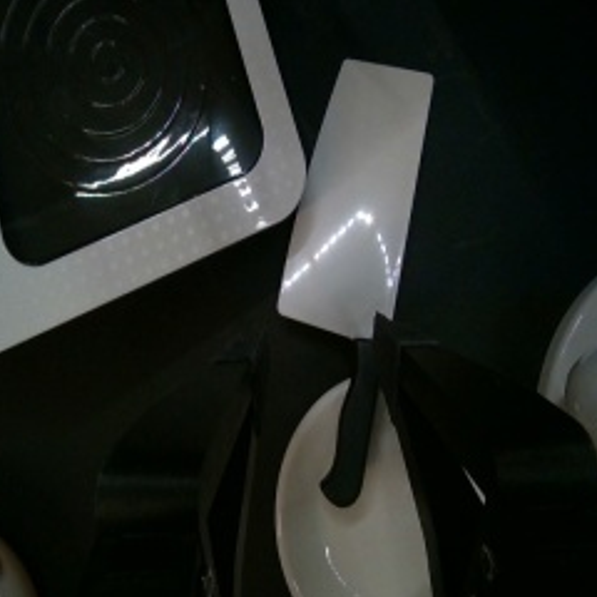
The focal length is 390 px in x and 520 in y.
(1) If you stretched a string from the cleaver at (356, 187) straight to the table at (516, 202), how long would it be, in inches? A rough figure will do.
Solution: approx. 3 inches
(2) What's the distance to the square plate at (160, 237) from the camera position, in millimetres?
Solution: approx. 167 millimetres
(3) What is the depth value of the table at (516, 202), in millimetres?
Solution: approx. 177 millimetres
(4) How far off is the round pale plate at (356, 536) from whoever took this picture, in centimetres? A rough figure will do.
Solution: approx. 17 centimetres
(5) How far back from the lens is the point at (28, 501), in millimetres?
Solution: approx. 192 millimetres
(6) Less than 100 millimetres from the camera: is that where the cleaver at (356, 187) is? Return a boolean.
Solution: false
